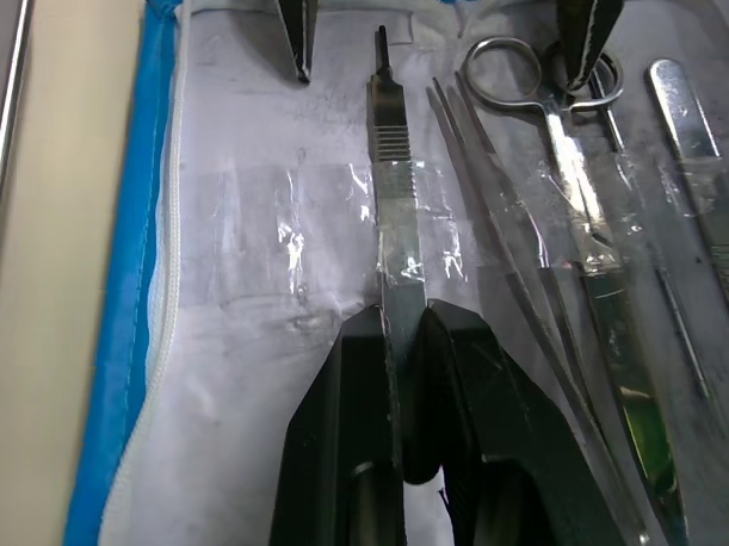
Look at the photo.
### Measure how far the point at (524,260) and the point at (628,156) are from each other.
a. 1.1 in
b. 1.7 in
b.

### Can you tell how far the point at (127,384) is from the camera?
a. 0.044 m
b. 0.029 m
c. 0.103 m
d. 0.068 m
c.

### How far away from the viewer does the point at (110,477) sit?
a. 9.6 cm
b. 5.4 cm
a.

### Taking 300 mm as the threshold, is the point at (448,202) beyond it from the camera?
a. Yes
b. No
b.

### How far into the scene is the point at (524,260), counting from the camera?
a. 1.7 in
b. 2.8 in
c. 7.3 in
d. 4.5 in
d.

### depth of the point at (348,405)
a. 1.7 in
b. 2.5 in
b.

